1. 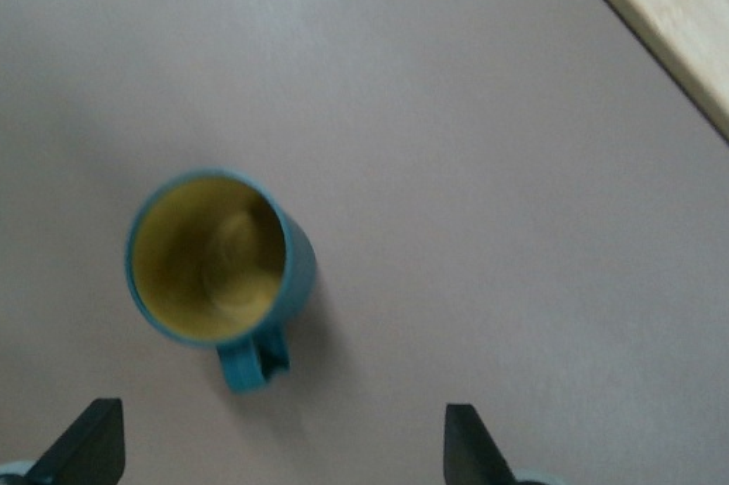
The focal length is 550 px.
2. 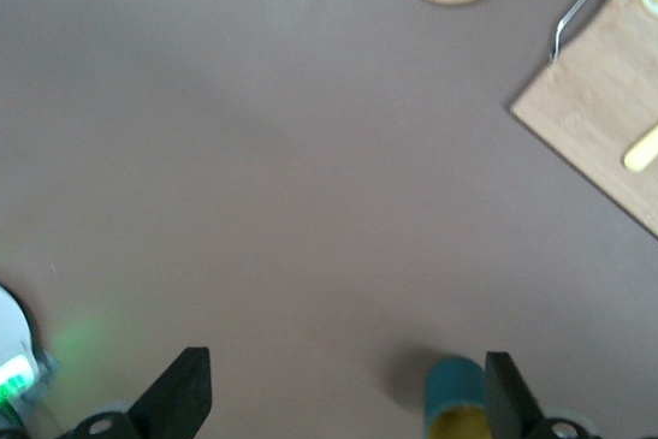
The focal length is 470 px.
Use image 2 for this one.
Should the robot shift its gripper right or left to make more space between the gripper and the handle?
left
